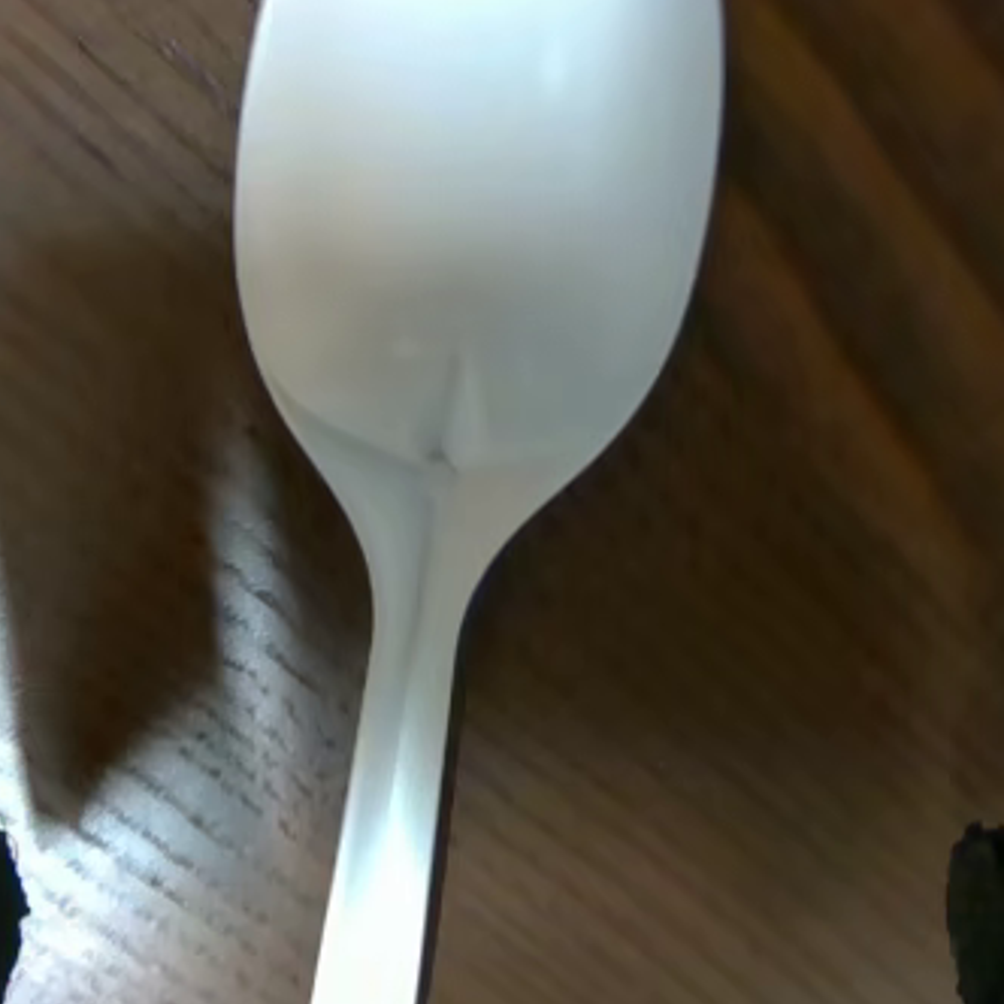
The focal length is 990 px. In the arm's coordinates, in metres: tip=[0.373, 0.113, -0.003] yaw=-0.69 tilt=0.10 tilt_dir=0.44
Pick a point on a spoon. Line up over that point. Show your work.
Spoon: pixel (482, 125)
Going straight down, the gripper lands at: (461, 820)
Gap right in the picture ≈ 0.001 m
Gap up in the picture ≈ 0.067 m
Picture right, in the arm's axes = (cos(yaw), sin(yaw)) = (cos(-0.69), sin(-0.69)) = (0.771, -0.637)
Picture up, in the arm's axes = (-sin(yaw), cos(yaw)) = (0.637, 0.771)
Move = gap right · picture right + gap up · picture up = 0.001 · (0.771, -0.637) + 0.067 · (0.637, 0.771) = (0.043, 0.051) m
Goal = tip + move = (0.373, 0.113) + (0.043, 0.051) = (0.416, 0.164) m
Length of the move = √(0.043² + 0.051²) = 0.067 m
Lined up already (within 0.02 m)? 0.067 ≥ 0.02, so no
